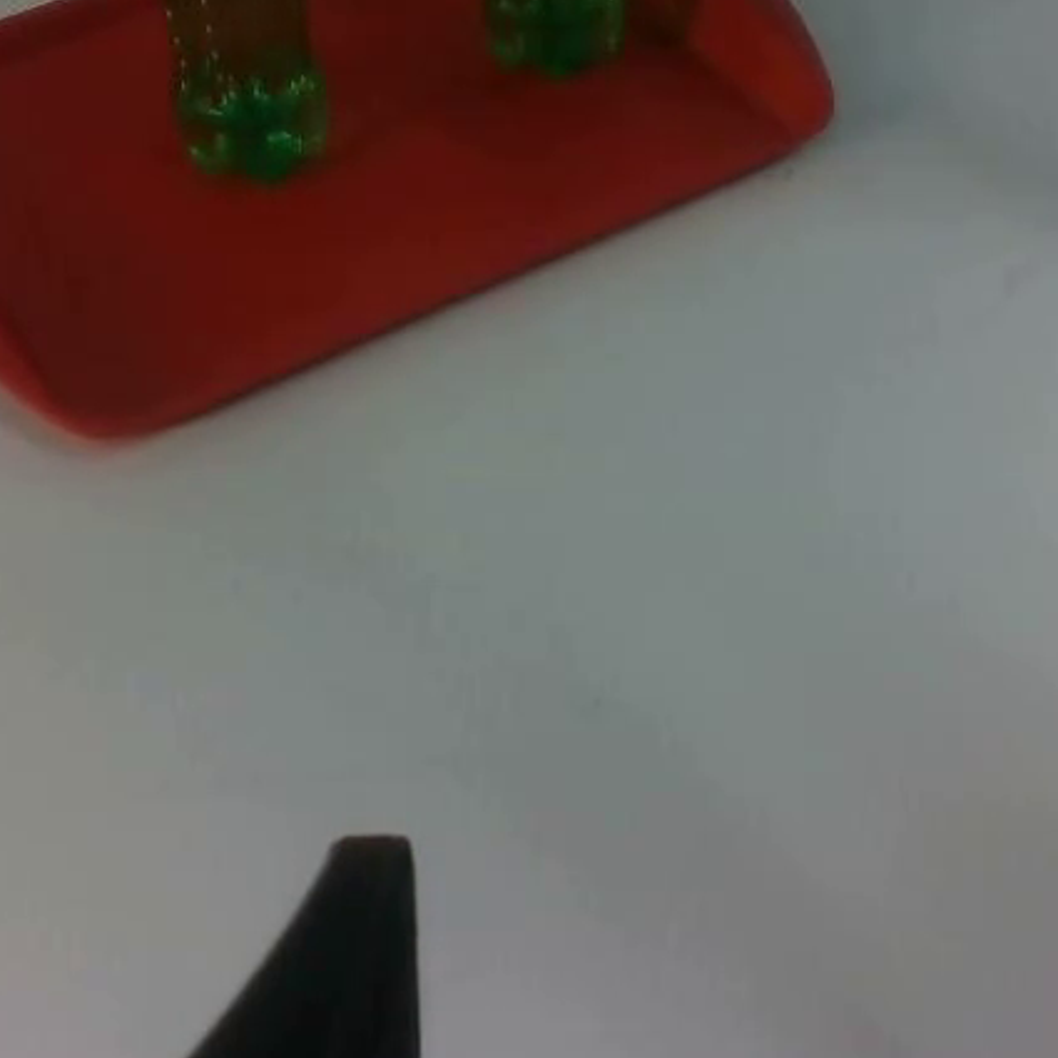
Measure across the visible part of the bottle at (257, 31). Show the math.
Physical size ~ 5.1 cm
Endpoints: (171, 42), (307, 25)
Size in pixels = sqrt((307 - 171)**2 + (42 - 25)**2) = 137 px
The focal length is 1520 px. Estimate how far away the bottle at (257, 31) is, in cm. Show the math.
Depth = focal length * physical size / size in pixels = 1520 * 5.1 / 137 = 56.6 cm
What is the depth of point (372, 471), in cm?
51.9
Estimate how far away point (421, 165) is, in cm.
61.9
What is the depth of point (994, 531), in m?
0.50
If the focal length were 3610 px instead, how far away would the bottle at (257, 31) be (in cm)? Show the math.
Depth = focal length * physical size / size in pixels = 3610 * 5.1 / 137 = 134.4 cm
